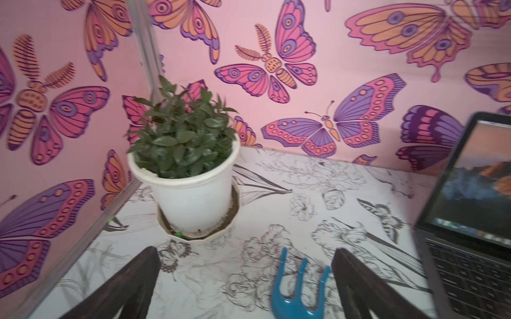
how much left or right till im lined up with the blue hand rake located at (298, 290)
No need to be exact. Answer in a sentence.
The arm's lateral step to align the jaws with the blue hand rake located at (298, 290) is 8 centimetres right.
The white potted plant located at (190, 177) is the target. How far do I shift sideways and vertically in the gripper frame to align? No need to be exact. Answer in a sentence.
Aligning the claw with the white potted plant located at (190, 177) in the gripper frame takes 7 centimetres left and 4 centimetres down.
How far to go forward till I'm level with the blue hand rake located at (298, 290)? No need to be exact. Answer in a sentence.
The approach depth from the fingertips to the blue hand rake located at (298, 290) is about 9 centimetres.
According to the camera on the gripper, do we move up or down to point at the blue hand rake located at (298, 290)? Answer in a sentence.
To line up on the blue hand rake located at (298, 290), the camera view shows the gripper should go down.
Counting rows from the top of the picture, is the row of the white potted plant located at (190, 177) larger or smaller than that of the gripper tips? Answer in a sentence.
The row number is smaller for the white potted plant located at (190, 177).
